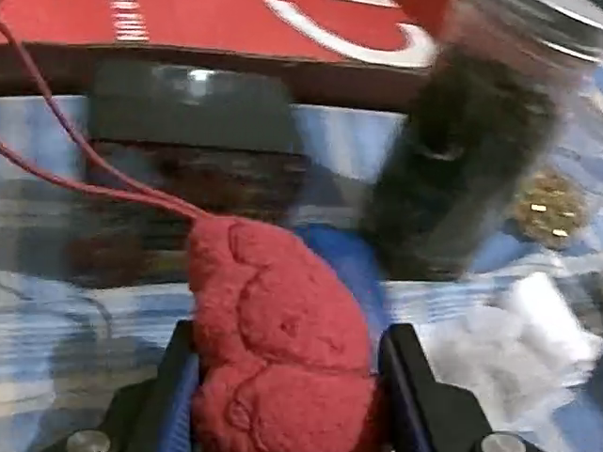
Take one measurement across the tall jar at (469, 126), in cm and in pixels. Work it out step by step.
Physical span ≈ 5.1 cm
Opposite edges: (415, 98), (538, 162)
Span in pixels = √((538 − 415)² + (162 − 98)²) = 139 px
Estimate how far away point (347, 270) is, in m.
0.20
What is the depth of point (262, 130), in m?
0.17
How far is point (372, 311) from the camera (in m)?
0.19
